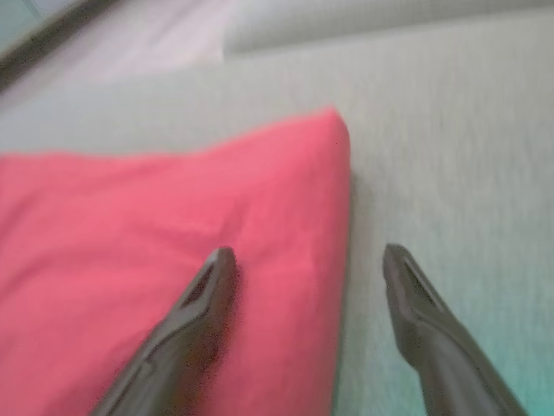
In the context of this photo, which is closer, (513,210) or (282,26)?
(513,210)

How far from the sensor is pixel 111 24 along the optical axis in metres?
2.239

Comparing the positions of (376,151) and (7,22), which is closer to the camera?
(376,151)

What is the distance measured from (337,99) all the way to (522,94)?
0.083 m

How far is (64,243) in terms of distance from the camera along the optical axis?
128 millimetres

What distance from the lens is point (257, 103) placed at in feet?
0.712

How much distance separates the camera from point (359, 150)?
0.154 metres

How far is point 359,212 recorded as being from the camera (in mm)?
131

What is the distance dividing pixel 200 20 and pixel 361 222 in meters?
1.874

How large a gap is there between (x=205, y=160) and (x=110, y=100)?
0.206m

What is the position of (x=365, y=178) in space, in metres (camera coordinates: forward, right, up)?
(0.141, 0.034, 0.011)

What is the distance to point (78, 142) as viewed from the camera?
0.866ft

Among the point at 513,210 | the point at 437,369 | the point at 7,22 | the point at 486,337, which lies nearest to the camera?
the point at 437,369

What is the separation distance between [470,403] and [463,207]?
0.072 m

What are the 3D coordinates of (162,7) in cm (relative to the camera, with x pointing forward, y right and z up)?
(215.5, -63.3, 111.5)

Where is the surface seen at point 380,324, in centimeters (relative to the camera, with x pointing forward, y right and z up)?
(10.1, 2.9, -3.3)

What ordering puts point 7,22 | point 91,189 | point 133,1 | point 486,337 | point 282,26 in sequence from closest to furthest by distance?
point 486,337, point 91,189, point 282,26, point 7,22, point 133,1

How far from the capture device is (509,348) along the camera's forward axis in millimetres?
85

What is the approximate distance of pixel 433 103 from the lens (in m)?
0.159

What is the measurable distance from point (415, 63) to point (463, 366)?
0.168m

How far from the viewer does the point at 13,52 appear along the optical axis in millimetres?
2068

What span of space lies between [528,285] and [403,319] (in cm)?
4.2

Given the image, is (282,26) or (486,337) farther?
(282,26)
